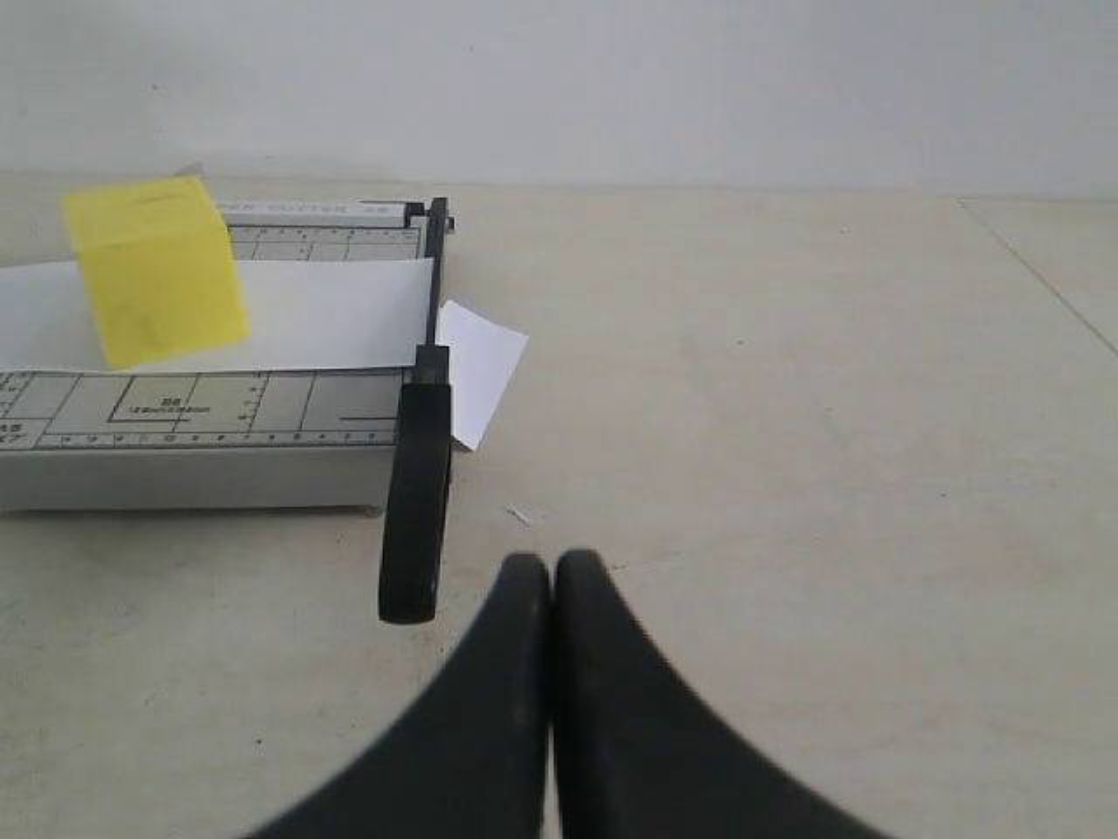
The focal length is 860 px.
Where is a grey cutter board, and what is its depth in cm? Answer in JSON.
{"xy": [191, 429], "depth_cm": 35.8}
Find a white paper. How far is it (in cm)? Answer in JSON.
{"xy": [325, 315], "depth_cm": 43.2}
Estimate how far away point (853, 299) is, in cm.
54.2
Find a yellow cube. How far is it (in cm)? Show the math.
Position in the image: (154, 270)
Edges: (138, 183), (176, 355)
Span in the image = sqrt((176 - 138)^2 + (355 - 183)^2) = 176 px
Actual span: about 8.1 cm
Distance from the camera = focal length * actual span / span in the image = 860 * 8.1 / 176 = 39.6 cm
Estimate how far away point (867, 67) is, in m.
0.618
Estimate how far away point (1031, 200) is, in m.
0.680
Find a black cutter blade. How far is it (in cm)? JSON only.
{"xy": [418, 472], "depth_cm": 28.5}
